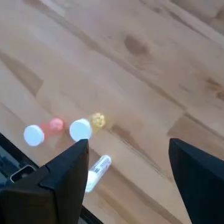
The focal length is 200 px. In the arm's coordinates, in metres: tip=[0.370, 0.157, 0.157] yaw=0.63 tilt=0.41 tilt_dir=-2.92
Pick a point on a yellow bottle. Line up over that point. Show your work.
Yellow bottle: pixel (85, 126)
Going straight down, the gripper lands at: (168, 103)
Offset right in the picture ≈ -0.083 m
Offset up in the picture ≈ -0.021 m
Picture right, in the arm's axes = (cos(yaw), sin(yaw)) = (cos(0.63), sin(0.63)) = (0.808, 0.589)
Picture up, in the arm's axes = (-sin(yaw), cos(yaw)) = (-0.589, 0.808)
Move = offset right · picture right + offset up · picture up = -0.083 · (0.808, 0.589) + (-0.021) · (-0.589, 0.808) = (-0.055, -0.066) m
New position = tip + move = (0.370, 0.157) + (-0.055, -0.066) = (0.315, 0.091) m
Length of the move = √((-0.055)² + (-0.066)²) = 0.086 m
Lined up before moving (within 0.02 m)? 0.086 ≥ 0.02, so no
